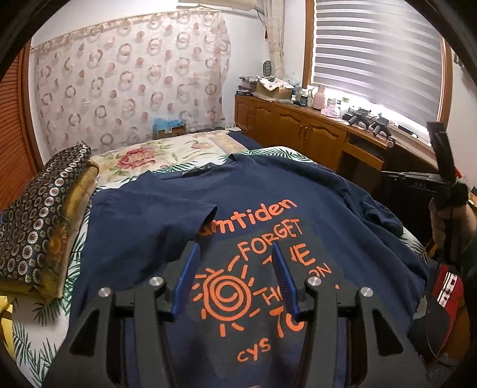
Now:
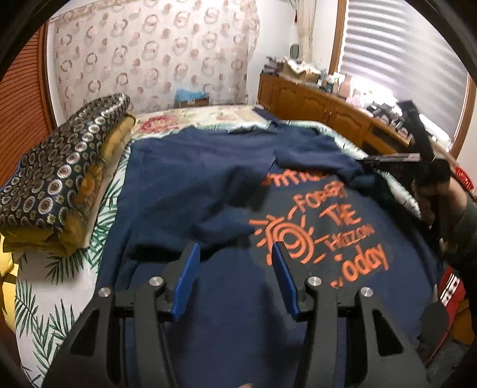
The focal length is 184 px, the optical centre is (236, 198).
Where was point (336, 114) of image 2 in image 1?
[312, 127]
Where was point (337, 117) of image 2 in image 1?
[313, 131]
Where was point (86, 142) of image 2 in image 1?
[47, 207]
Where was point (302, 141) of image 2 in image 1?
[261, 174]
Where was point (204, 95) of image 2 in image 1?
[181, 122]
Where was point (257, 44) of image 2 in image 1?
[229, 65]
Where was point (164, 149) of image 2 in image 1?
[119, 202]
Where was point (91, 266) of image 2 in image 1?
[66, 313]
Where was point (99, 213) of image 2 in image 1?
[68, 267]
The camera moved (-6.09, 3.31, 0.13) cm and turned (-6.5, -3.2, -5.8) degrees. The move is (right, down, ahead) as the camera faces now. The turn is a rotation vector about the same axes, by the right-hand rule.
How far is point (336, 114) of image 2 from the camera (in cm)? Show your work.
In image 1: (312, 127)
Lens distortion: too large to triangulate
Depth ≈ 118.8 cm
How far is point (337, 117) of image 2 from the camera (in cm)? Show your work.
In image 1: (313, 131)
Lens distortion: too large to triangulate
Depth ≈ 119.0 cm
